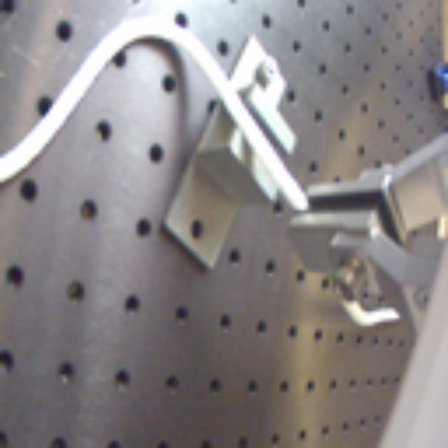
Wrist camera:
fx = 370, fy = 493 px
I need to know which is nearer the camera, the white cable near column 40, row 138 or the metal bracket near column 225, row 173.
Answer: white cable
